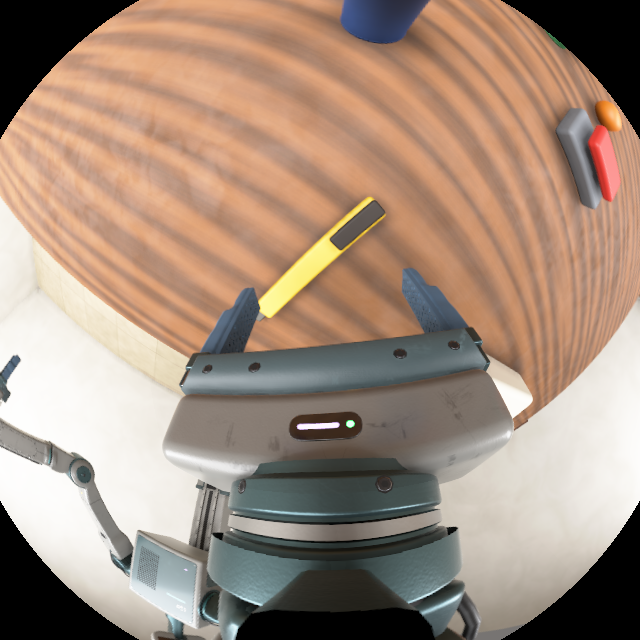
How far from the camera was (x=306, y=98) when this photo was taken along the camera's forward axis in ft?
0.421

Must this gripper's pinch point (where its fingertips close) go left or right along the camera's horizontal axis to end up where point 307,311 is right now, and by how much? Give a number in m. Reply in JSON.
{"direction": "left", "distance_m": 0.022}

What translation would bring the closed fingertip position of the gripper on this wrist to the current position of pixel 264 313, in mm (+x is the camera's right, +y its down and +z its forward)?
(-73, 16, 99)

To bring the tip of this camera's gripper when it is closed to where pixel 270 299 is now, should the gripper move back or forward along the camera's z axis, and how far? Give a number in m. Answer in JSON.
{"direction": "forward", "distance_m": 0.087}

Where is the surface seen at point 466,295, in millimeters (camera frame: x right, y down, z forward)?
(196, -33, 250)

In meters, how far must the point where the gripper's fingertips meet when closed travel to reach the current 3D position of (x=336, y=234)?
0.069

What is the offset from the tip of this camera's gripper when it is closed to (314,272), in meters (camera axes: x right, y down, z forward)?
(-0.012, -0.026, 0.067)

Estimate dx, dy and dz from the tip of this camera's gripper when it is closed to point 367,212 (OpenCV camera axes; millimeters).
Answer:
(37, -75, 22)

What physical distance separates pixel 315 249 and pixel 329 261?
0.063 feet

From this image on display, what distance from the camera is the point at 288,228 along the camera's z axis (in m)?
0.209

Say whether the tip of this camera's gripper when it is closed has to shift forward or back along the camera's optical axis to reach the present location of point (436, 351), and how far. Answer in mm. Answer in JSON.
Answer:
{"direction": "back", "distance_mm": 95}

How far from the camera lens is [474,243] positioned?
207 mm

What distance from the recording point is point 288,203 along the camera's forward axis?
7.62 inches

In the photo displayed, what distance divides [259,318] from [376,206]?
18.6cm

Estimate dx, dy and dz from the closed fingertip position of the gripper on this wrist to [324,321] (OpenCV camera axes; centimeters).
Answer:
(-0.1, 2.5, 11.6)

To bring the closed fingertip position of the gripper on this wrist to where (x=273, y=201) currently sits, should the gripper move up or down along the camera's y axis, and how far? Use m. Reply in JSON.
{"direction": "up", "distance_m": 0.092}

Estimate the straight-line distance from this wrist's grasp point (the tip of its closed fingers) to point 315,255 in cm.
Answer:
7.0

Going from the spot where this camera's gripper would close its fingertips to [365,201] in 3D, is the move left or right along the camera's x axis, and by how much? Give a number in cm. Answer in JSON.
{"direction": "right", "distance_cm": 3.6}

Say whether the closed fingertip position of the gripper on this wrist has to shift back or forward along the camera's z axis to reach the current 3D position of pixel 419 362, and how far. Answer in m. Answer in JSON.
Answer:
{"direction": "back", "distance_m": 0.097}
